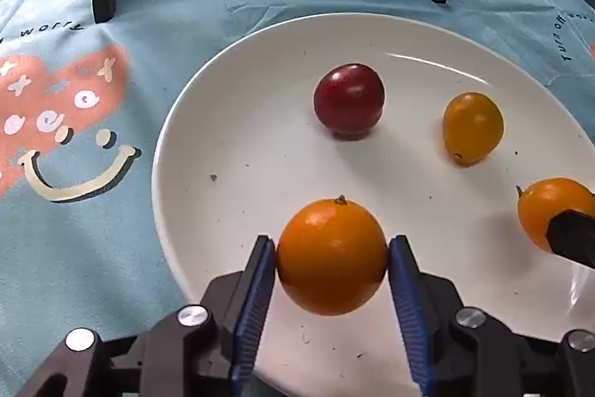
Q: Packing a shelf left to right in the order shown in the photo, does the yellow-orange oval fruit located at (x=473, y=127) go in before or after the dark red round fruit located at (x=349, y=99)?
A: After.
Q: If the arm was aimed at the yellow-orange oval fruit located at (x=473, y=127) but stopped at the dark red round fruit located at (x=349, y=99), on which side of its target did it miss, left or right?
A: Left.
Q: If only the right half of the picture were blacked out, would the white oval ceramic plate located at (x=206, y=151) be mostly blacked out too?
A: No.
